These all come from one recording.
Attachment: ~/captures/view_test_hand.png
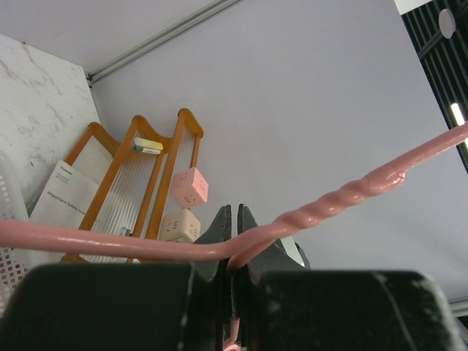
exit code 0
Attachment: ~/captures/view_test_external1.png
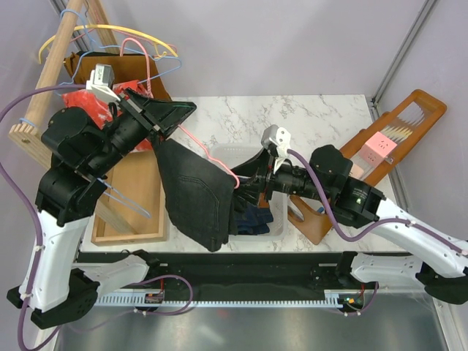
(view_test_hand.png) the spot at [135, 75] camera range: 96.2 cm
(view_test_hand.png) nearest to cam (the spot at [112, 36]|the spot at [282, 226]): the spot at [282, 226]
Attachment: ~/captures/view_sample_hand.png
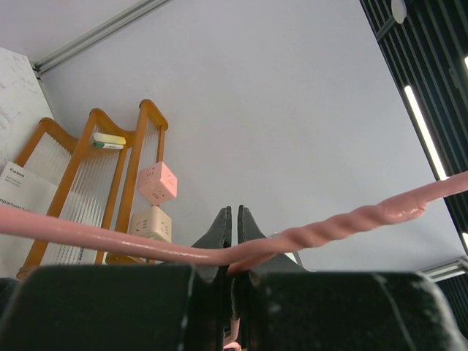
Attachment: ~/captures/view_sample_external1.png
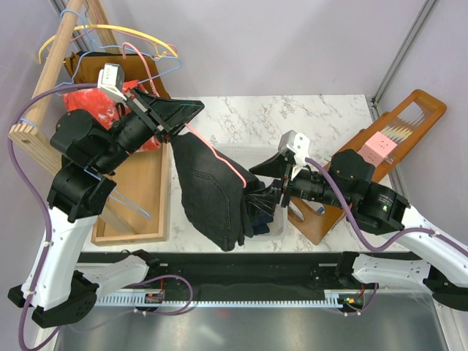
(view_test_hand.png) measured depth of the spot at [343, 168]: 79.0 cm
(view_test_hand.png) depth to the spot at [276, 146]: 84.1 cm
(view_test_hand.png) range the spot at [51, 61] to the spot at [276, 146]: 70.1 cm
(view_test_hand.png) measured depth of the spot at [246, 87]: 85.9 cm
